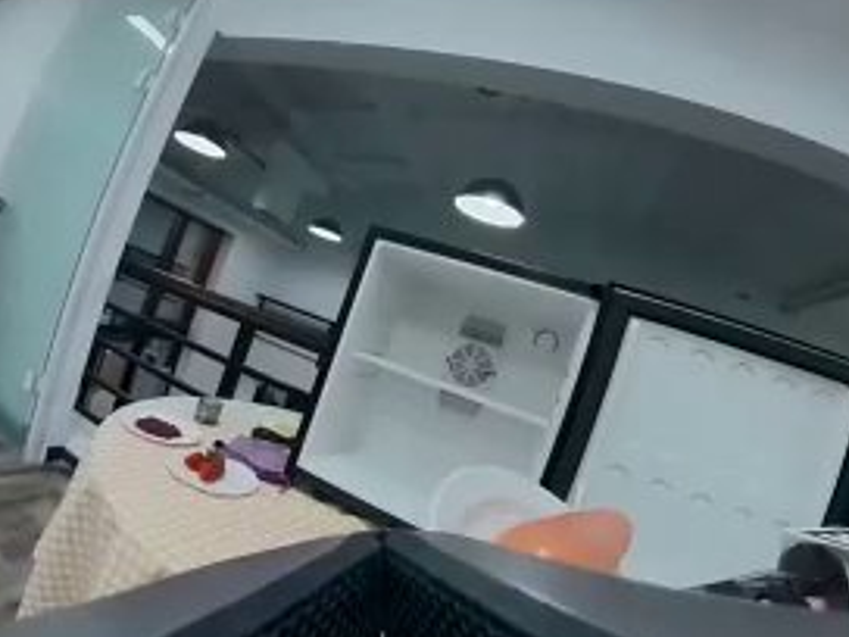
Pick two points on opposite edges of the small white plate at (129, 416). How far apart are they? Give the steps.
Physical size ≈ 14.1 cm
Opposite edges: (121, 419), (198, 436)
Size in pixels = √((198 − 121)² + (436 − 419)²) = 79 px
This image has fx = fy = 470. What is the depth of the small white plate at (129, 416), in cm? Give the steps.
Depth = focal length × physical size / size in pixels = 470 × 14.1 / 79 = 83.9 cm
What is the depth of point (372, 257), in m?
0.777
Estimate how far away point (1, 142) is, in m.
1.989
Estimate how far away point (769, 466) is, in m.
0.472
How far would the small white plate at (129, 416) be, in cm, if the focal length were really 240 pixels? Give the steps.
Depth = focal length × physical size / size in pixels = 240 × 14.1 / 79 = 42.8 cm
